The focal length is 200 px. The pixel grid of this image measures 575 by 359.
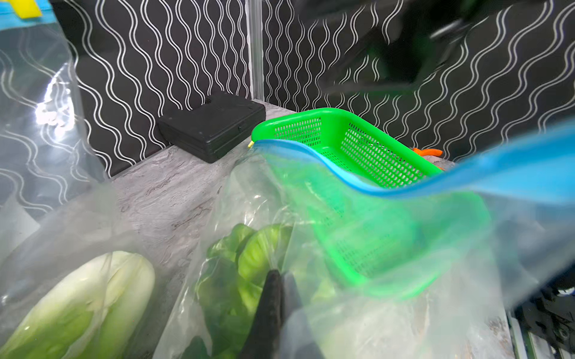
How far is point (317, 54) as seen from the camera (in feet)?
2.068

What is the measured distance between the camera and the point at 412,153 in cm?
38.2

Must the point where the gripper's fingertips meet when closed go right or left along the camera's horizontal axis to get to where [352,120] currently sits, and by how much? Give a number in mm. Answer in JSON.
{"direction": "right", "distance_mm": 164}

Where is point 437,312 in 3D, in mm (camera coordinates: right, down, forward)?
(217, 188, 282)

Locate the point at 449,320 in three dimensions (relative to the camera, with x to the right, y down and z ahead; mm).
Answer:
(227, 194, 276)

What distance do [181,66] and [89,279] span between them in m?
0.486

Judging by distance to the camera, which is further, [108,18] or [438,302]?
[108,18]

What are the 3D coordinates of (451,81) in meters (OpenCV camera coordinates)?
(0.411, -0.202, 0.491)

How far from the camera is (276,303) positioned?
72 millimetres

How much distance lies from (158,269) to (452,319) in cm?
42.4

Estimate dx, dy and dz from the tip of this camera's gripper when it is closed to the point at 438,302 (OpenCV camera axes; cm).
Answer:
(22.4, 13.0, 19.6)

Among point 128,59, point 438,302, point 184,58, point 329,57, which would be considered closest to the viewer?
point 438,302

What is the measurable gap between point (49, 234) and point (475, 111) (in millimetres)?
909

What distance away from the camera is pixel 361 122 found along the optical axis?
46.3 centimetres

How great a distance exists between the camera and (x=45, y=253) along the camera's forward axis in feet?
1.017

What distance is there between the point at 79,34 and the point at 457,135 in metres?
0.862

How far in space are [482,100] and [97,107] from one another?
0.856m

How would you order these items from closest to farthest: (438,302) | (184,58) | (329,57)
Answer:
(438,302) → (184,58) → (329,57)

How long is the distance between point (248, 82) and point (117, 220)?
1.933 feet

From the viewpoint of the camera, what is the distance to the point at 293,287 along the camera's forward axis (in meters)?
0.082

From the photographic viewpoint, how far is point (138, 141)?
492 millimetres

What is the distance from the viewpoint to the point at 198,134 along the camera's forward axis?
454mm

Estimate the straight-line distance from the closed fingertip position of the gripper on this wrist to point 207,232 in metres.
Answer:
0.289

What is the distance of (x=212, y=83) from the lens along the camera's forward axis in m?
0.627

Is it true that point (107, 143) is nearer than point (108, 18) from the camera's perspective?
No

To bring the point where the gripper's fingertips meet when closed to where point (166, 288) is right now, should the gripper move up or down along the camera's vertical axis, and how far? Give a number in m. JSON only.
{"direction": "down", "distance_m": 0.107}

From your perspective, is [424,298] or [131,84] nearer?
[424,298]
